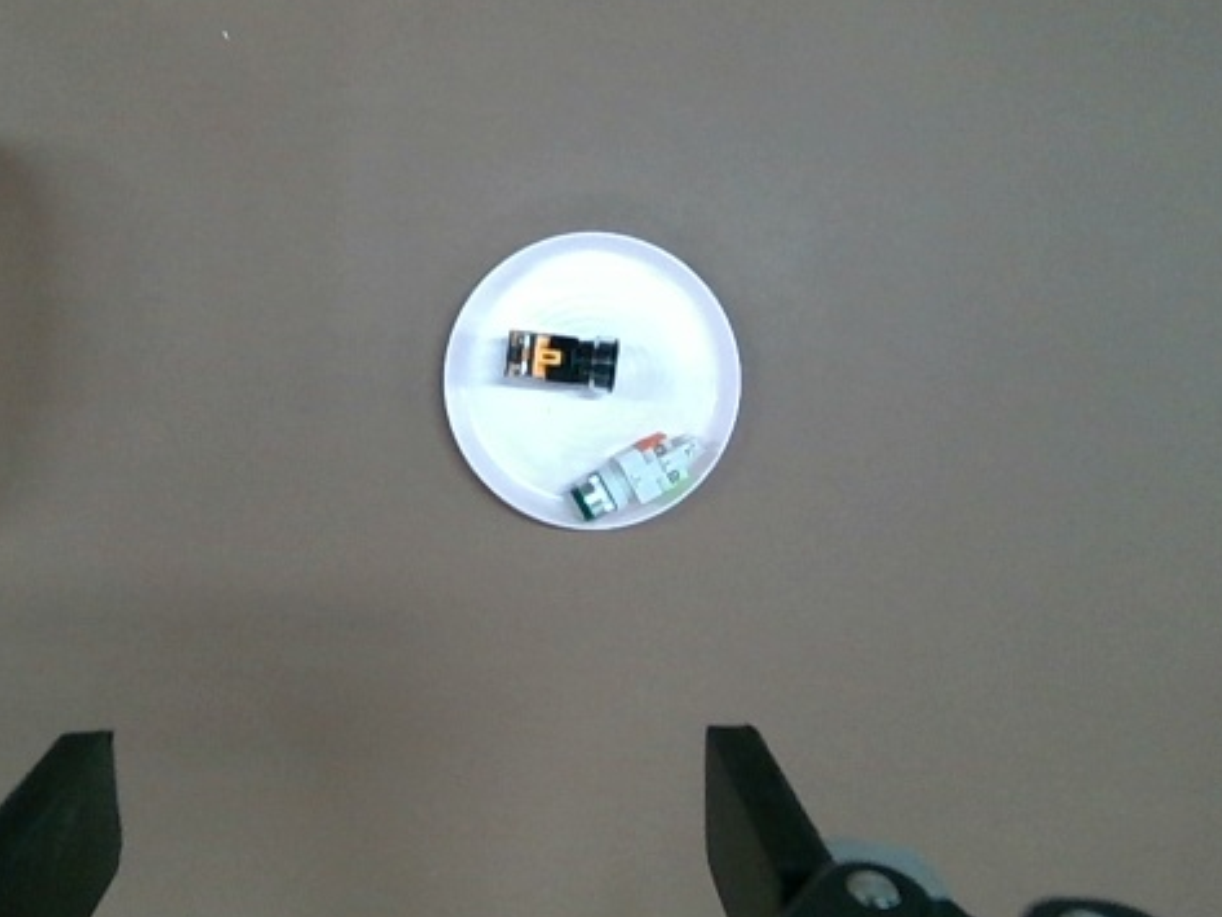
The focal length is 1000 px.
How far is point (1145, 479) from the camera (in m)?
0.636
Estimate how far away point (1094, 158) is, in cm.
63.9
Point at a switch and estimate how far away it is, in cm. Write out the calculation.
Pixel: (561, 362)
Edges: (508, 355), (616, 366)
Span in the image = sqrt((616 - 508)^2 + (366 - 355)^2) = 109 px
True span ≈ 6.6 cm
Depth = focal length * true span / span in the image = 1000 * 6.6 / 109 = 60.6 cm
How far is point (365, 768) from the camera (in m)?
0.636
